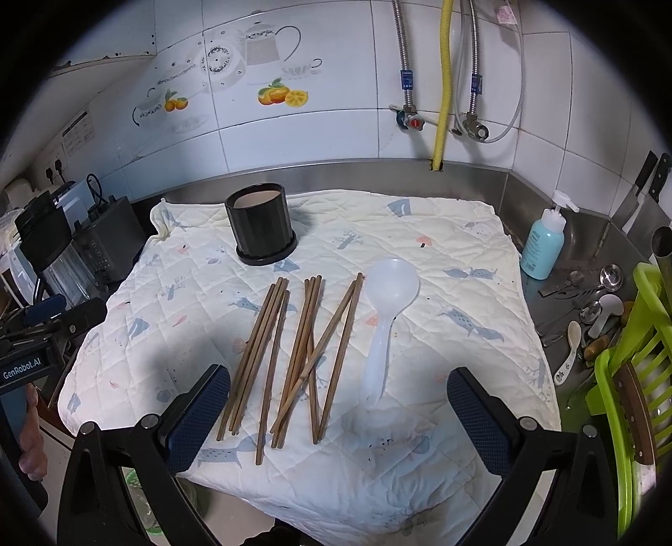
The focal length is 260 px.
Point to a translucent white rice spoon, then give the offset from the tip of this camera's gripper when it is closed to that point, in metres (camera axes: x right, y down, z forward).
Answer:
(387, 311), offset (0.064, -0.009, 0.204)

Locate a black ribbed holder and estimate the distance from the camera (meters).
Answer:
(261, 229), 0.386 meters

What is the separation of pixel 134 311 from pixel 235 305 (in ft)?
0.734

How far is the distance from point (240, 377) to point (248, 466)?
0.349ft

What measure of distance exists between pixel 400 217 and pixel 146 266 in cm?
56.7

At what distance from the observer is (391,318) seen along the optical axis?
1.058 ft

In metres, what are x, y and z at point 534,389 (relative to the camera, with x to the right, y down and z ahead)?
(0.235, 0.118, 0.224)

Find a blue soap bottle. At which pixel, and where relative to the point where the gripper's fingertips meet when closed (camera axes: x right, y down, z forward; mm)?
(542, 244), offset (342, -113, 196)

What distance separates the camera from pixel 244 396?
0.257 metres

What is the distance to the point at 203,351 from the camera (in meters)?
0.305

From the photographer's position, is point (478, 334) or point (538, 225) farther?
point (538, 225)

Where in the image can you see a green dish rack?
(607, 381)

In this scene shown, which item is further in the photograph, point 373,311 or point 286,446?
point 373,311

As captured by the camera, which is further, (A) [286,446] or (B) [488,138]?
(B) [488,138]

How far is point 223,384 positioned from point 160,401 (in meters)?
0.256

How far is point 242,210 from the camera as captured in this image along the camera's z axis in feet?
1.180

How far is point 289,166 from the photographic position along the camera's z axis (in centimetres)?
48.2

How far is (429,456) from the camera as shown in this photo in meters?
0.194

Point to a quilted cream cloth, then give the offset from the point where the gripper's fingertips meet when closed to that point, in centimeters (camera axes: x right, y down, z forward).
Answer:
(441, 294), offset (14.7, -3.0, 21.7)

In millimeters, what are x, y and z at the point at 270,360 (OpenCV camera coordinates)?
(-79, 83, 289)

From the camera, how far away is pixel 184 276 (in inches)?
16.76

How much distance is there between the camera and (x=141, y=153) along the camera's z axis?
0.436 m
